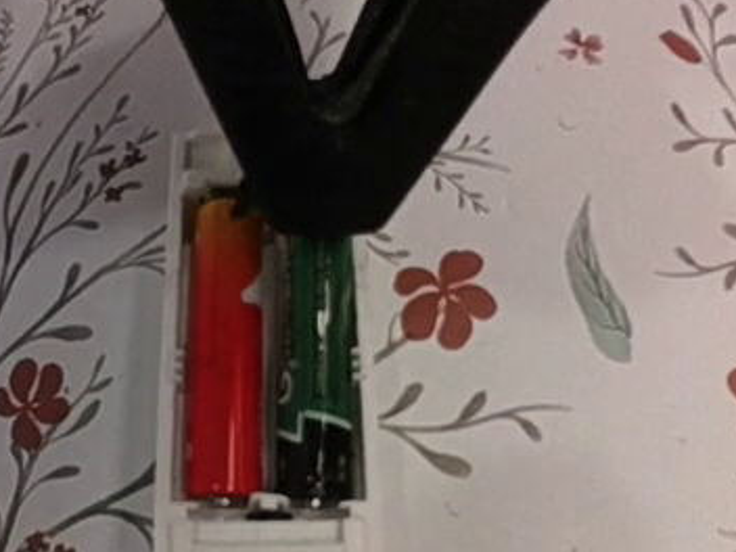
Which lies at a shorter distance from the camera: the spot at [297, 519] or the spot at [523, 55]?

The spot at [297, 519]

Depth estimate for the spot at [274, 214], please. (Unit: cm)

8.6 centimetres

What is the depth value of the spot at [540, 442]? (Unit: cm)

11.2 centimetres

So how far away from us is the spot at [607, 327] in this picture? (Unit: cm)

12.1 centimetres

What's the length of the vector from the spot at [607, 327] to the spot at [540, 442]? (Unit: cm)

2.4 centimetres

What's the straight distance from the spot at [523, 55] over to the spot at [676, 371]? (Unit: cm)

7.2 centimetres

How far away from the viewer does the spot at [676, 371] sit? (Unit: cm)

11.8 centimetres

